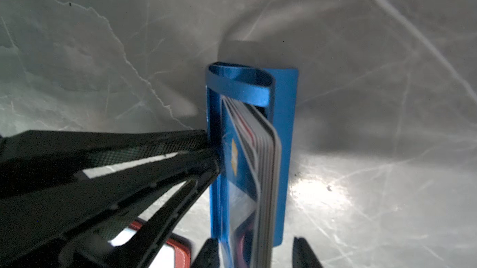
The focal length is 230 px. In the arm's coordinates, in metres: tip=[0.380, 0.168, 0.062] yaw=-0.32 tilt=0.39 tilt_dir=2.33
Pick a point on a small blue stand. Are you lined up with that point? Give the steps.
Small blue stand: pixel (286, 133)
Going straight down, the gripper lands at: (275, 191)
Offset right in the image ~ 0.004 m
Offset up in the image ~ 0.034 m
Image right, in the arm's axes = (cos(yaw), sin(yaw)) = (cos(-0.32), sin(-0.32)) = (0.949, -0.315)
Image up, in the arm's axes = (-sin(yaw), cos(yaw)) = (0.315, 0.949)
Move = offset right * image right + offset up * image up = 0.004 * (0.949, -0.315) + 0.034 * (0.315, 0.949) = (0.015, 0.031) m
New position = tip + move = (0.380, 0.168) + (0.015, 0.031) = (0.395, 0.199) m
Length of the move = sqrt(0.015**2 + 0.031**2) = 0.034 m
Lined up (within 0.02 m)? 0.034 >= 0.02, so no
